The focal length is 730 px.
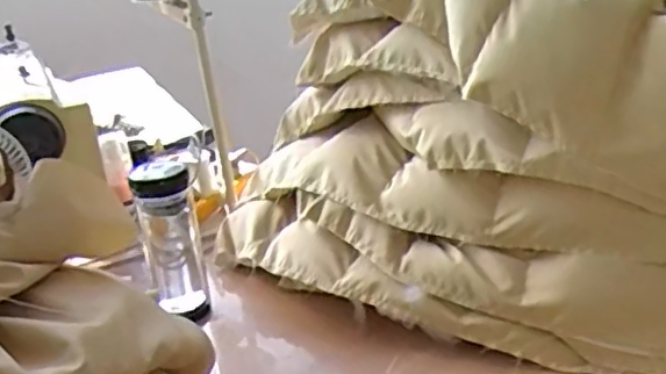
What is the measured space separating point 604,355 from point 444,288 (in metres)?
0.162

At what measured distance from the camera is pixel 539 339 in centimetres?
71.3

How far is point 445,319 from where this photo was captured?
29.27 inches

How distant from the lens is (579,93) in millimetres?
686

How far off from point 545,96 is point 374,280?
0.848 ft

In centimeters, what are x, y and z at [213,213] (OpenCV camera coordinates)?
(-18.3, 4.0, 112.6)

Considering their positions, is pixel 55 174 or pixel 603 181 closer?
pixel 55 174

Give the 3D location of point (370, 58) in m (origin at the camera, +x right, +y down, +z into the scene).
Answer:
(0.043, -0.148, 0.841)

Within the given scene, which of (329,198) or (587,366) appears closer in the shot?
(587,366)

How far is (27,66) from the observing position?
1194 mm

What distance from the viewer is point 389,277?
2.530 feet

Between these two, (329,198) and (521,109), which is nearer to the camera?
(521,109)

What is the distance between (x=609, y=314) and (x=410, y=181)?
0.810 ft

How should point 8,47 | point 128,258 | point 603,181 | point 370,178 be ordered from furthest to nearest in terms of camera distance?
point 8,47 → point 128,258 → point 370,178 → point 603,181

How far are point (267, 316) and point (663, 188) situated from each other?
470 mm

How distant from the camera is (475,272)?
0.741 m

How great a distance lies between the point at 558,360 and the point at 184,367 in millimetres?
353

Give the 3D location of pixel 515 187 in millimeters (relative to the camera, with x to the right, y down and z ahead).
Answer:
(181, 0, 729)

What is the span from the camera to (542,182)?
712mm

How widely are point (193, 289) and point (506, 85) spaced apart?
43.2 cm

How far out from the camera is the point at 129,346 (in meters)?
0.523

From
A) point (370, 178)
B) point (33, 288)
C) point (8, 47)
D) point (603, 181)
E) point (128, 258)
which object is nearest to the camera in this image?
point (33, 288)

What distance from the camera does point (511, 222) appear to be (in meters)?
0.737
